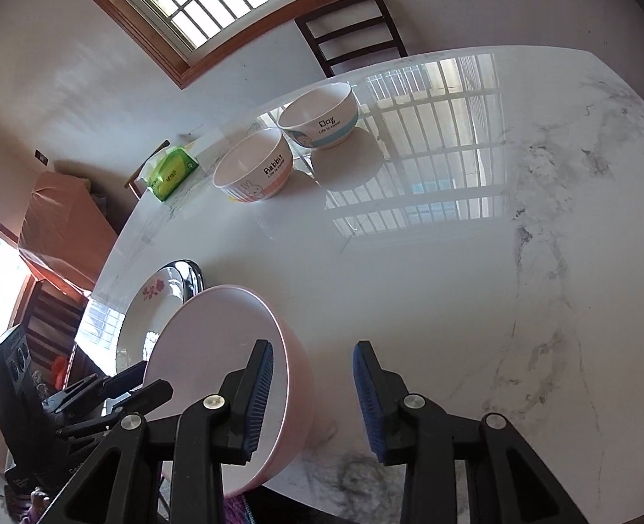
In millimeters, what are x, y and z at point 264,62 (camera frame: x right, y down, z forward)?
(-239, -869, 987)

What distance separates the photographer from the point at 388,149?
0.315m

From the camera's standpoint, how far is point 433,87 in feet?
1.153

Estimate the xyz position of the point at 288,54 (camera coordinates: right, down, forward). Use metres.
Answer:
(-0.129, -0.870, 0.947)

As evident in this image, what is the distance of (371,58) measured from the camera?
906mm

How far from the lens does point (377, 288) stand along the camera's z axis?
22.9cm

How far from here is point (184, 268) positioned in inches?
13.01

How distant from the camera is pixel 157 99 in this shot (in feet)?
3.791

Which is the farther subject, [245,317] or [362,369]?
[245,317]

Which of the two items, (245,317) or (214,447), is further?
(245,317)

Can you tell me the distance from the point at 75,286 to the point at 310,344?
2.552m

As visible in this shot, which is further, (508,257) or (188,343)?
(188,343)

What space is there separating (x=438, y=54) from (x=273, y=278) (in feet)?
1.724

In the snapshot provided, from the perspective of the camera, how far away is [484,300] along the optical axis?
0.181 metres

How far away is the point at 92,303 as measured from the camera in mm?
588

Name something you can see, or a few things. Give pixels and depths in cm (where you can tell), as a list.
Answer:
- Dog bowl [319, 116]
- green tissue pack [172, 170]: 58.4 cm
- Rabbit bowl [252, 173]: 31.2 cm
- wide pink bowl [215, 355]: 21.1 cm

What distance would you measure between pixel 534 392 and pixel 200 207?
1.749 feet

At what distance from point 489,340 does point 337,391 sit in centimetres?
11.7
